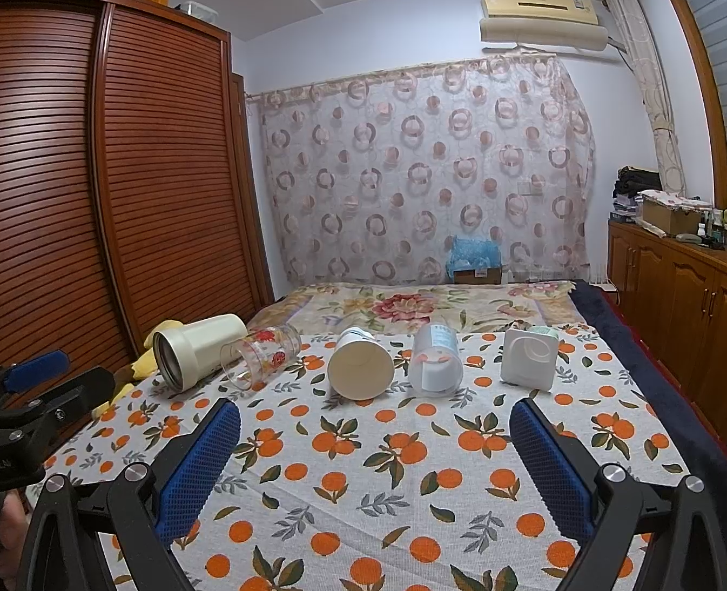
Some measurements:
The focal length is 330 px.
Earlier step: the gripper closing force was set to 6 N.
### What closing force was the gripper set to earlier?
The gripper closing force was set to 6 N.

### Between the frosted plastic cup located at column 435, row 360 and the cream tumbler located at column 197, row 349, which is nearer the lens? Tell me briefly.
The closer one is the frosted plastic cup.

### What's nearer the camera in this picture, the spot at pixel column 236, row 472 or the square white cup located at column 529, row 359? Answer in a sentence.
The spot at pixel column 236, row 472 is the nearer one.

### Can you tell how far the white paper cup located at column 359, row 360 is from the camera? Answer in a sentence.
The camera is 346 mm from the white paper cup located at column 359, row 360.

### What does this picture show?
A gripper with blue pads faces a row of cup-like containers on a cloth printed with oranges, in a room with wooden louvred doors and a patterned curtain.

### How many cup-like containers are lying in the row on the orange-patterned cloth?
Five

